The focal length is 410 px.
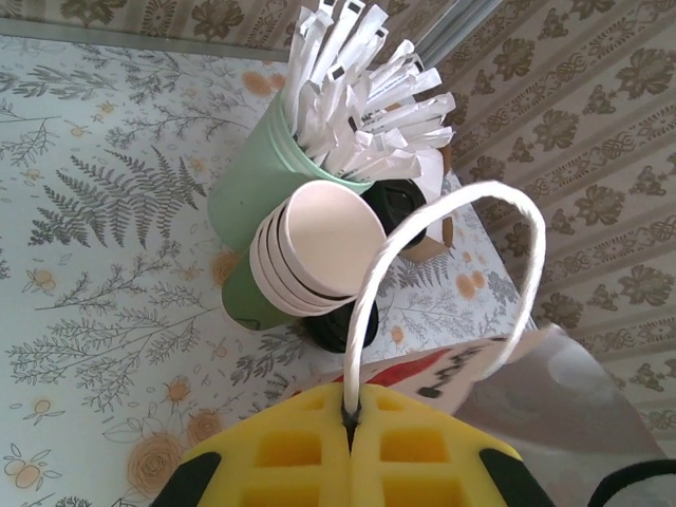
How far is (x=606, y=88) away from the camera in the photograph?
1.994 ft

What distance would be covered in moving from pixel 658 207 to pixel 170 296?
66.7 centimetres

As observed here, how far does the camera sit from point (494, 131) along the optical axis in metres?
0.742

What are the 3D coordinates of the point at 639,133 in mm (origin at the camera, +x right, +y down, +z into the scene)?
(434, -176, 593)

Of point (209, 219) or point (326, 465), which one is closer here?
point (326, 465)

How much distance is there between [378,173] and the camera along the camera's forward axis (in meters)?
0.301

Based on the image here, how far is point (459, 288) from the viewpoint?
61.4 centimetres

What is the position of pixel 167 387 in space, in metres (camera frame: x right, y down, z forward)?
(-0.141, 0.108, 0.332)

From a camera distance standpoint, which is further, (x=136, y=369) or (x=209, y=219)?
(x=209, y=219)

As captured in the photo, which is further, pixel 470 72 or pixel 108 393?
pixel 470 72

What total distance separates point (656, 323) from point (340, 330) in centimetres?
53.6

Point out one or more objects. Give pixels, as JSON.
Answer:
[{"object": "black lid", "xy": [408, 207]}]

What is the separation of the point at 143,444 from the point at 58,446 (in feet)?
0.176

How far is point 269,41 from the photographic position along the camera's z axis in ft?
1.922

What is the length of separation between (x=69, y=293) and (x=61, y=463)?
121 mm

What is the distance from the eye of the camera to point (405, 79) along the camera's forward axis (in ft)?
1.087

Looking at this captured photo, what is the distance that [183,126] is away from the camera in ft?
1.439

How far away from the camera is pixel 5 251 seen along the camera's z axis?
30.3cm
